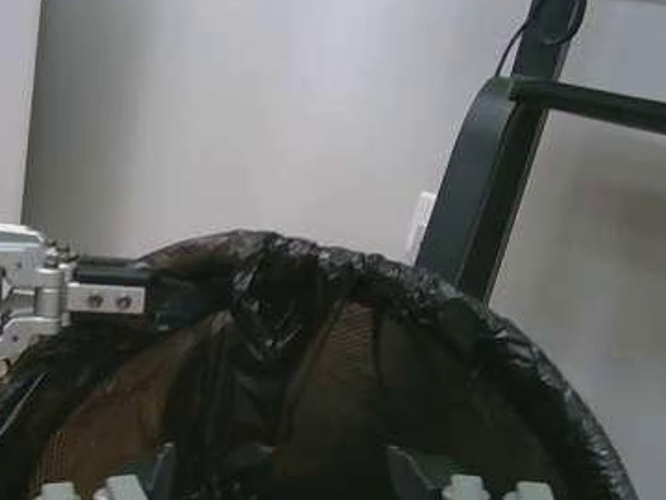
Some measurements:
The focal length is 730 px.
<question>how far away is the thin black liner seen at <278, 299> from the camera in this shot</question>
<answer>11.0 inches.</answer>
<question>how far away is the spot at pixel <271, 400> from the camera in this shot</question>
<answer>11.5 inches.</answer>
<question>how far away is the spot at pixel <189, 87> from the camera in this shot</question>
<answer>44.5 inches.</answer>
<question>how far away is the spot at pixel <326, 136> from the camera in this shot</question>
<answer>40.5 inches.</answer>
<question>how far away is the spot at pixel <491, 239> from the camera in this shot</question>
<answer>30.8 inches.</answer>
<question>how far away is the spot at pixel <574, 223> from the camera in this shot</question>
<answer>35.1 inches.</answer>
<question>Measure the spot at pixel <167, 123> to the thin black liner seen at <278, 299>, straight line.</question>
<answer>37.0 inches.</answer>
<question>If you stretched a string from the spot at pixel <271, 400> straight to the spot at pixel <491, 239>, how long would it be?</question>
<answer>20.8 inches.</answer>
